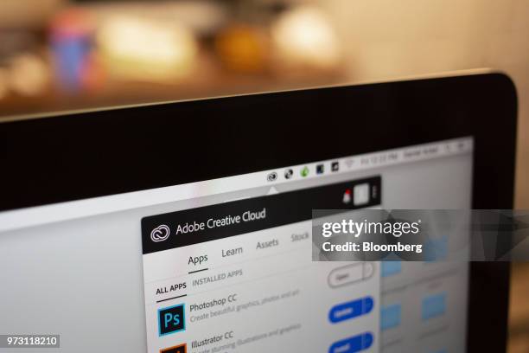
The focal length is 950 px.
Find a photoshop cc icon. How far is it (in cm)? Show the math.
Position in the image: (171, 319)
Edge pixels: (159, 335), (182, 304)
Apparent size = √((182 − 159)² + (335 − 304)²) = 39 px
Actual size ≈ 1.2 cm
Distance from the camera = focal length × actual size / apparent size = 950 × 1.2 / 39 = 29.2 cm
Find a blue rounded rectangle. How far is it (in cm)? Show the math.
Position in the image: (351, 310)
Edge pixels: (328, 317), (373, 302)
Apparent size = √((373 − 328)² + (317 − 302)²) = 47 px
Actual size ≈ 1.6 cm
Distance from the camera = focal length × actual size / apparent size = 950 × 1.6 / 47 = 32.3 cm
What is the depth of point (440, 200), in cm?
34.8
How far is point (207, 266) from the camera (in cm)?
30.2
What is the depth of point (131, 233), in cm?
28.8
